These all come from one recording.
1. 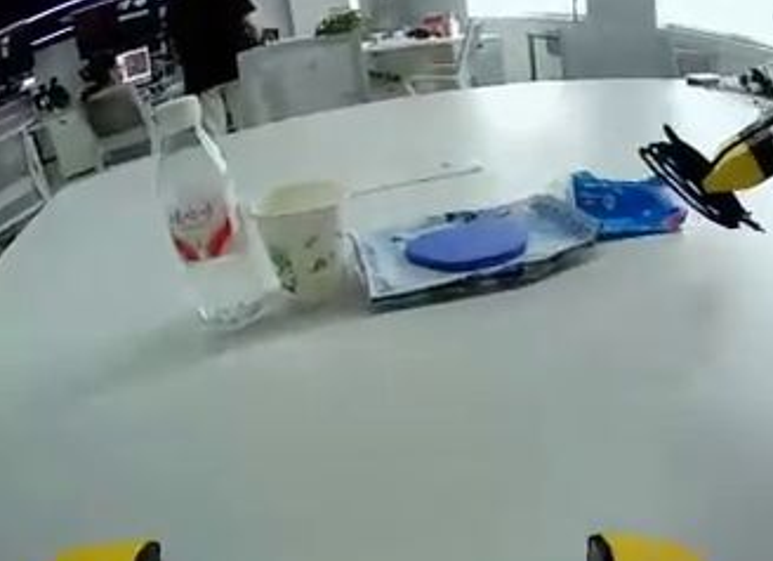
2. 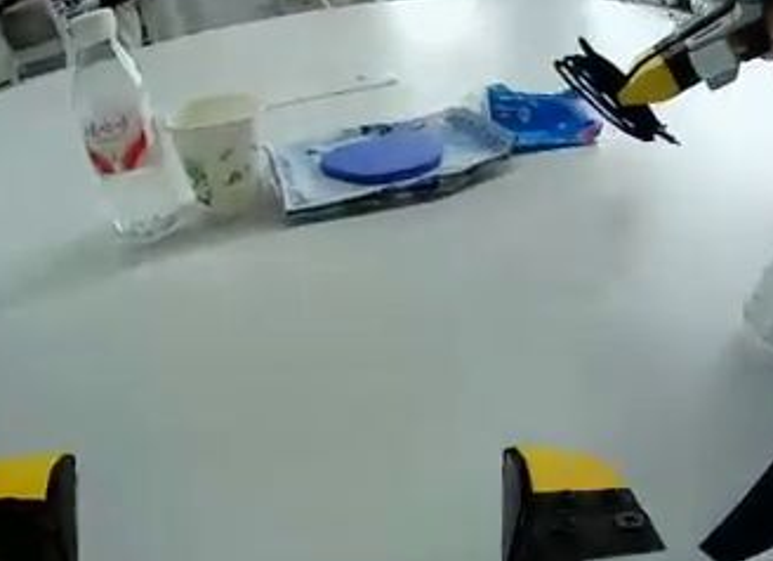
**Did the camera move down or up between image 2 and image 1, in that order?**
up

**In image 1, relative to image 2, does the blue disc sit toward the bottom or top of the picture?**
bottom

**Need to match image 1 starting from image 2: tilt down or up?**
up

